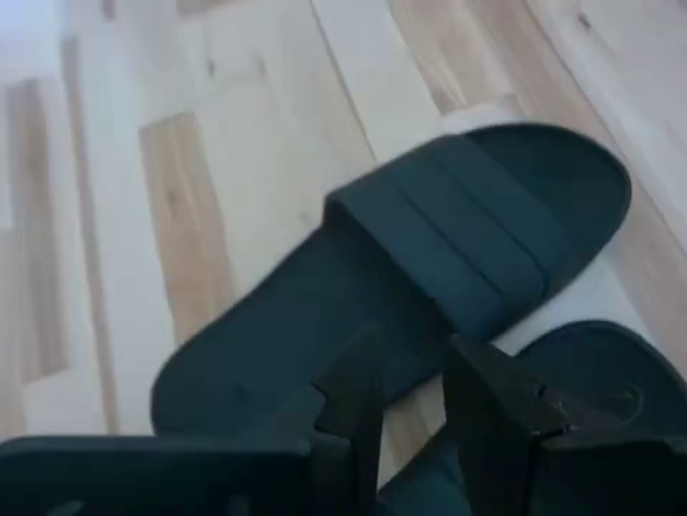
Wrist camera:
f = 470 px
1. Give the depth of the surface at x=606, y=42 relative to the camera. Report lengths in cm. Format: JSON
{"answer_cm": 26.3}
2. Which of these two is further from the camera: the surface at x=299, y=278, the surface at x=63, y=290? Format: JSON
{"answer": "surface at x=63, y=290"}
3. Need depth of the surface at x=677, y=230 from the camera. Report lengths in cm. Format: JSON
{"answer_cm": 22.2}
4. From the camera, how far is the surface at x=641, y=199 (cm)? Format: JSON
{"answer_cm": 23.0}
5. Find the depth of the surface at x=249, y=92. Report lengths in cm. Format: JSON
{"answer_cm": 29.6}
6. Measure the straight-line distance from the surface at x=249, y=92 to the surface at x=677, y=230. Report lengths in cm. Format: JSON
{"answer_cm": 25.3}
